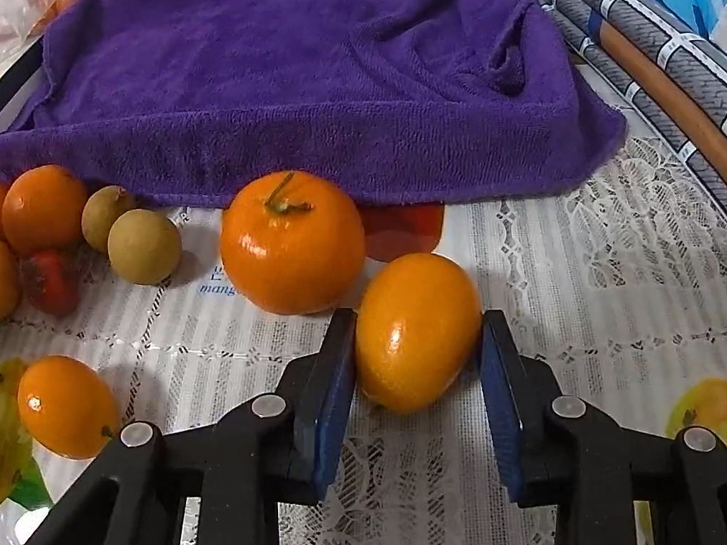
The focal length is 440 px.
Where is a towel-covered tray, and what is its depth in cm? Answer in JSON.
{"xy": [303, 66], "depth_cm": 20.9}
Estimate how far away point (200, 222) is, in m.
0.15
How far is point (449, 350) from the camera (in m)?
0.10
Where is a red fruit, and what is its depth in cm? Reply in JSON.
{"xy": [50, 282], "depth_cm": 11.5}
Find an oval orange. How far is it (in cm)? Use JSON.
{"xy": [418, 325], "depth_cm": 9.8}
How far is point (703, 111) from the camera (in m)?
0.15
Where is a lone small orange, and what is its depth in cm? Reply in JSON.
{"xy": [66, 403], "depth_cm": 8.3}
